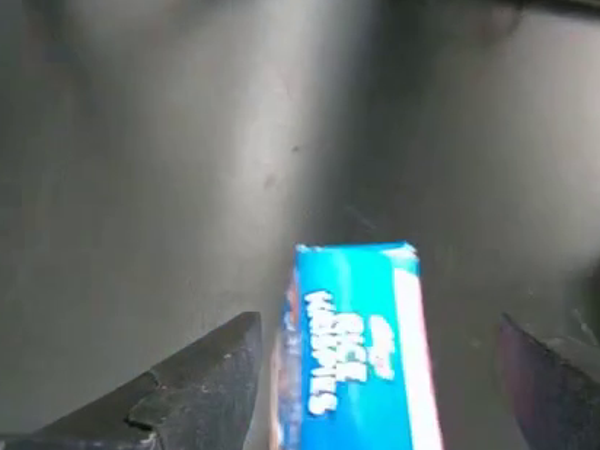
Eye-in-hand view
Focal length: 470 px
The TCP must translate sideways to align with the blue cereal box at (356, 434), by 0.8 cm left.
